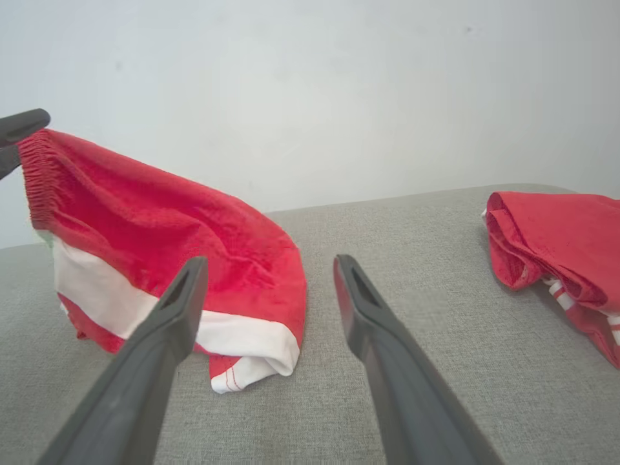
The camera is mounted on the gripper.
For this image, determine the depth of the surface at x=232, y=260.
272mm

Estimate, in the real 3D scene, the distance from the surface at x=5, y=90 to the surface at x=23, y=424.
645mm

Depth reading at the surface at x=23, y=424?
194mm

